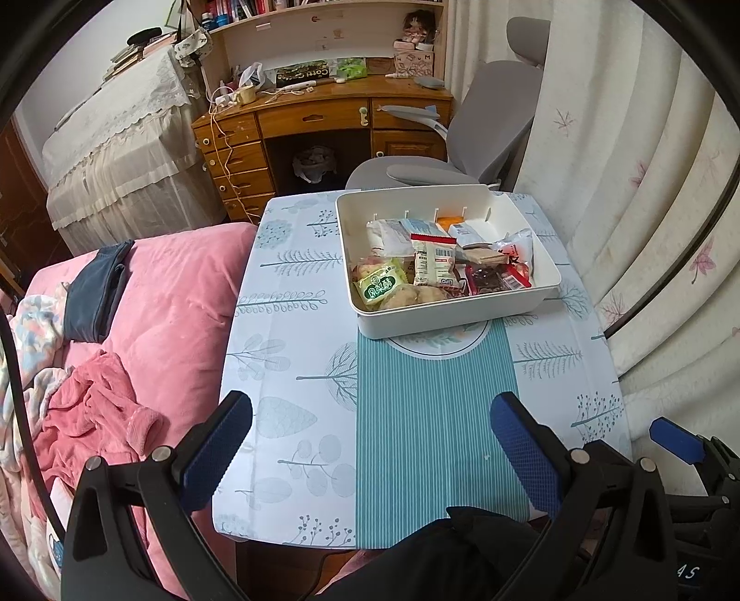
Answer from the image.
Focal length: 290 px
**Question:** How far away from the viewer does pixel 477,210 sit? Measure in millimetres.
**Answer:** 513 millimetres.

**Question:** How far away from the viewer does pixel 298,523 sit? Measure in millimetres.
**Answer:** 281 millimetres.

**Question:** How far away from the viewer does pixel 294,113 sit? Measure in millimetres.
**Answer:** 968 millimetres.

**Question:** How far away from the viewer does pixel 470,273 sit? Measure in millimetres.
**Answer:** 402 millimetres.

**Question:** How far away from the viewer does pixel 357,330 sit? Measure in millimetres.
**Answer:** 423 millimetres.

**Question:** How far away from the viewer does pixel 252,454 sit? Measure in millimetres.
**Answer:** 329 millimetres.

